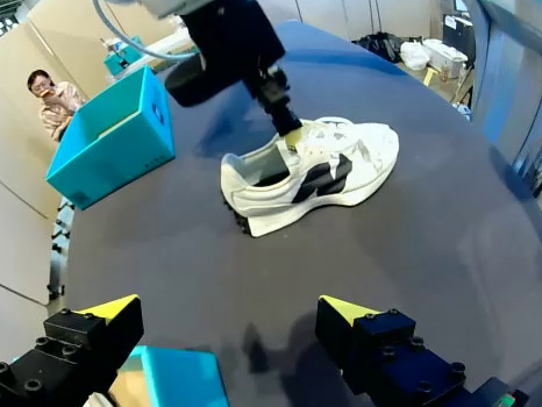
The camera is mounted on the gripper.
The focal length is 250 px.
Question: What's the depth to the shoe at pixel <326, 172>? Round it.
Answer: 0.32 metres

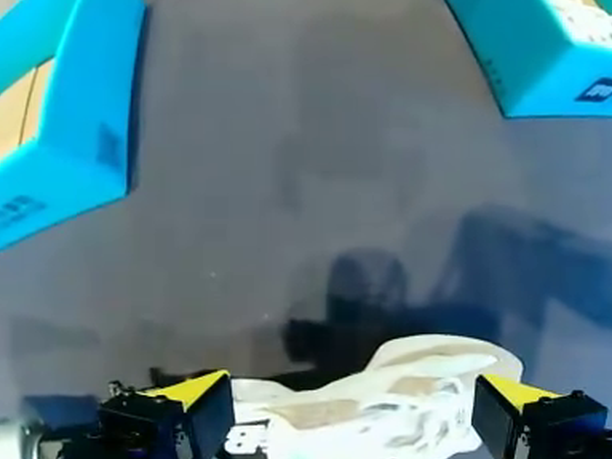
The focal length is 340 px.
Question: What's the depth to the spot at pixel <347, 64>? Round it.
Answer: 0.33 metres

